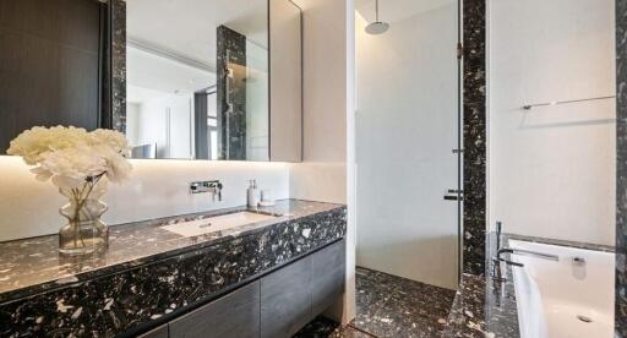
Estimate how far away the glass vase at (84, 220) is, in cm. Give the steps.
Opposite edges: (95, 181), (94, 255)
Real size ≈ 25.7 cm
Apparent size = √((95 − 94)² + (255 − 181)²) = 74 px
Focal length ≈ 260 px
Depth = focal length × real size / apparent size = 260 × 25.7 / 74 = 90.3 cm
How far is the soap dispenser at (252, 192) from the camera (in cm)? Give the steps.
Opposite edges: (252, 179), (252, 209)
Real size ≈ 21.7 cm
Apparent size = 209 − 179 = 30 px
Depth = focal length × real size / apparent size = 260 × 21.7 / 30 = 188.1 cm
